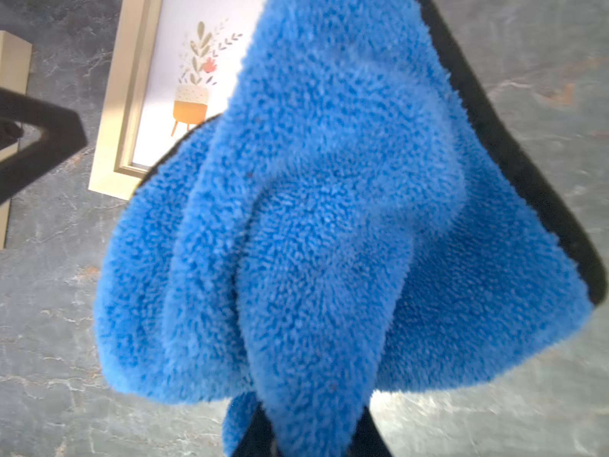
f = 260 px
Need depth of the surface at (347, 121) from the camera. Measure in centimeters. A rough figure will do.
About 6 cm.
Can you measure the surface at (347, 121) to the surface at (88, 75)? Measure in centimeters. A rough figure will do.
Approximately 29 cm.
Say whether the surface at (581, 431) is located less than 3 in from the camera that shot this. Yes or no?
No
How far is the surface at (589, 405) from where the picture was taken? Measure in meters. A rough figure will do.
About 0.15 m from the camera.
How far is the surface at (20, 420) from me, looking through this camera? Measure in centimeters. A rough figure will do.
26 cm.
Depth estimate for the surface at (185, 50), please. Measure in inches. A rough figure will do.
Close to 8 in.
